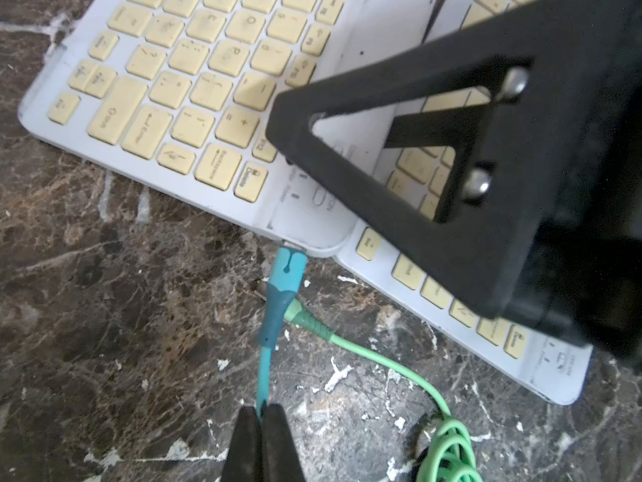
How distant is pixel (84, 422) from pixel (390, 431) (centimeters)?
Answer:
About 13.5 cm
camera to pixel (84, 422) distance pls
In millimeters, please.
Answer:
About 121 mm
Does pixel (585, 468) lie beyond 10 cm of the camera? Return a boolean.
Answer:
True
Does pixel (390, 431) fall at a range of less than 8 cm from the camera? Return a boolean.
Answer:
False
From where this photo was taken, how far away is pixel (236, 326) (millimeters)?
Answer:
About 148 mm
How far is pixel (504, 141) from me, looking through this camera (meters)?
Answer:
About 0.082 m
